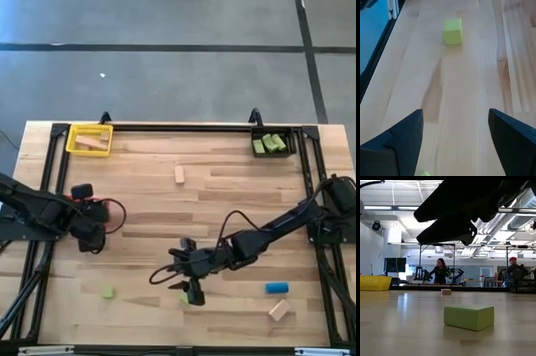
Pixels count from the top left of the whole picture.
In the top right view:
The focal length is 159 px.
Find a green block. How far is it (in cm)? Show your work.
Position in the image: (453, 30)
Edge pixels: (452, 19), (452, 44)
Size in pixels = 44 - 19 = 25 px
True size ≈ 4.1 cm
Distance = focal length · true size / size in pixels = 159 · 4.1 / 25 = 26.1 cm
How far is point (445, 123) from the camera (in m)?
0.204
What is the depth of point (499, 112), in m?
0.097
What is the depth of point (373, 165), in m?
0.045
